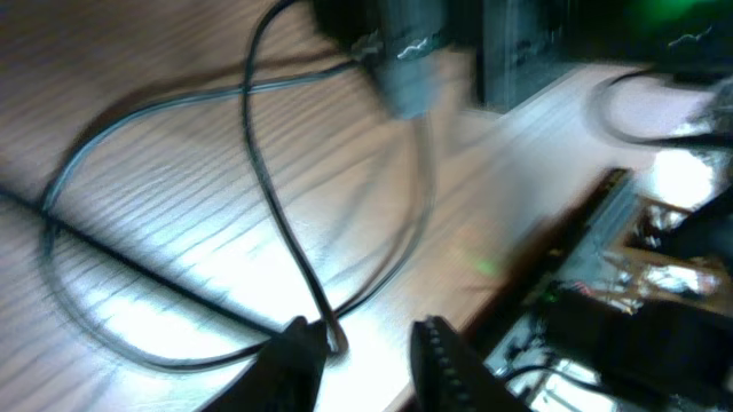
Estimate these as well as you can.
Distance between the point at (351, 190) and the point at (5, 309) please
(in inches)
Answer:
about 6.7 inches
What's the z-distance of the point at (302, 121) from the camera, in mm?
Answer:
about 209 millimeters
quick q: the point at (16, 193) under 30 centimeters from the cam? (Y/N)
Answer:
Y
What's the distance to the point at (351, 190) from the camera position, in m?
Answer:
about 0.238 meters
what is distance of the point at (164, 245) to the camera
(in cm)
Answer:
about 18.2 centimeters
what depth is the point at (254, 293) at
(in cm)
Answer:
about 21.5 centimeters
